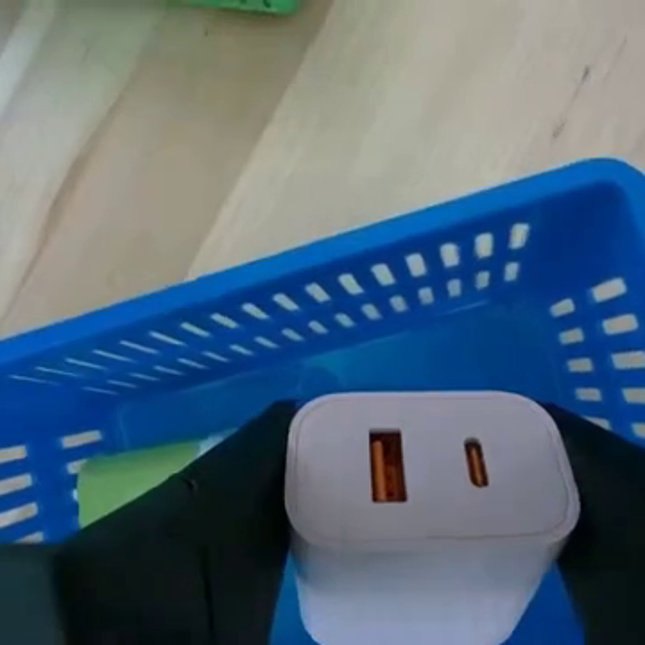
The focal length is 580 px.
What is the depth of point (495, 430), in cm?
8.6
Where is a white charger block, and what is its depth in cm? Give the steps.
Pixel: (421, 565)
Edge pixels: (291, 518), (576, 518)
Size in the image = 576 - 291 = 285 px
True size ≈ 3.9 cm
Depth = focal length * true size / size in the image = 580 * 3.9 / 285 = 7.9 cm
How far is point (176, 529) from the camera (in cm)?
6.0
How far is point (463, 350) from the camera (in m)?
0.15
